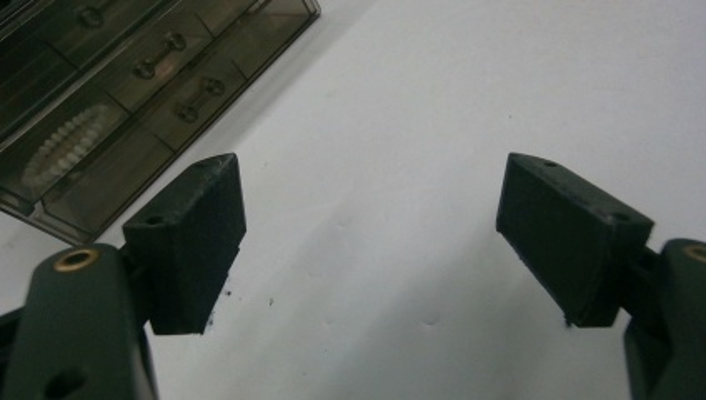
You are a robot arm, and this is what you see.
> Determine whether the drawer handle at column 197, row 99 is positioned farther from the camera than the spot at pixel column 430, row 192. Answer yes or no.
yes
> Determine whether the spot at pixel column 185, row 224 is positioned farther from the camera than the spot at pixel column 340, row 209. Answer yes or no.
no
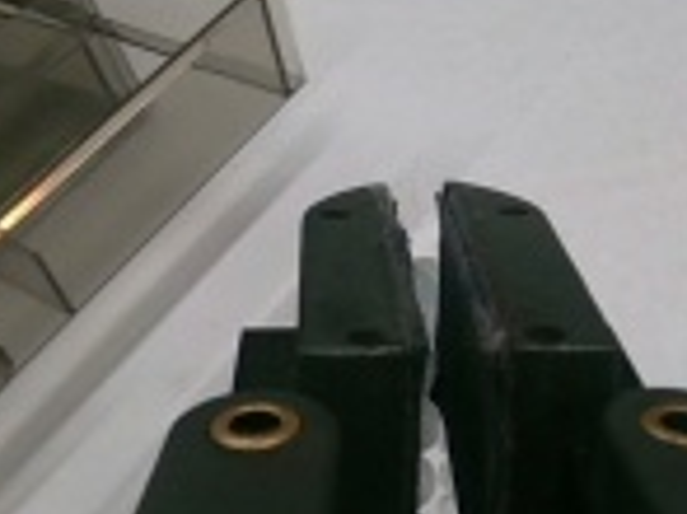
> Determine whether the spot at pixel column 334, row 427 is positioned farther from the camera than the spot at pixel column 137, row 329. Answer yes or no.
no
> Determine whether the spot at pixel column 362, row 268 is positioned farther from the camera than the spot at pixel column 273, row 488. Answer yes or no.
yes
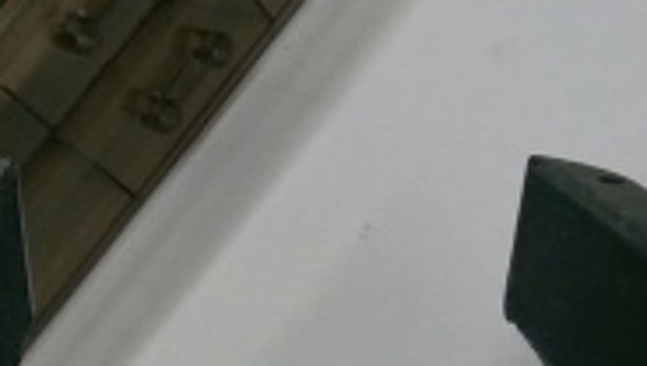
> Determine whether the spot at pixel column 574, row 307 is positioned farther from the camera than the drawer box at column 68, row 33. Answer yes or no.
no
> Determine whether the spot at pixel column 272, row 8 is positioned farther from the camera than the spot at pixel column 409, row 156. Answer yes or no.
yes
